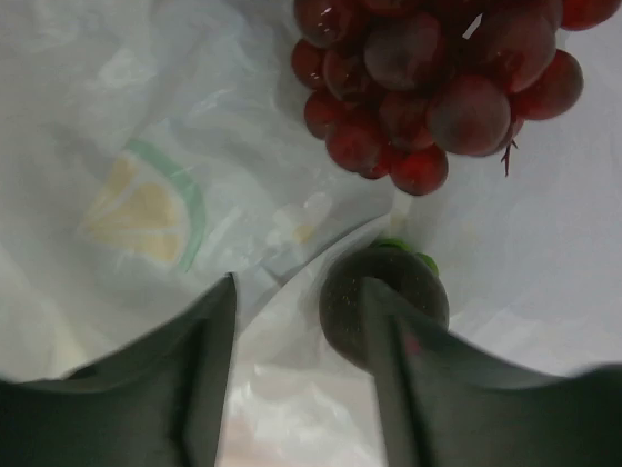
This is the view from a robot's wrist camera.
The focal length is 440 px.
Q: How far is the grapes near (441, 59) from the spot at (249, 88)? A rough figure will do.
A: 8 centimeters
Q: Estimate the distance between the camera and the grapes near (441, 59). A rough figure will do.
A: 11 centimeters
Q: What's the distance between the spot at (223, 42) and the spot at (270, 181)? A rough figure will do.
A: 6 centimeters
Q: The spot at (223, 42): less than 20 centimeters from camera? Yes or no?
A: yes
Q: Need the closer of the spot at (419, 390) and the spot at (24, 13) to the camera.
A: the spot at (419, 390)
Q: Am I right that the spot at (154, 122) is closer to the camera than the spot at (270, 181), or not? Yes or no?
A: yes
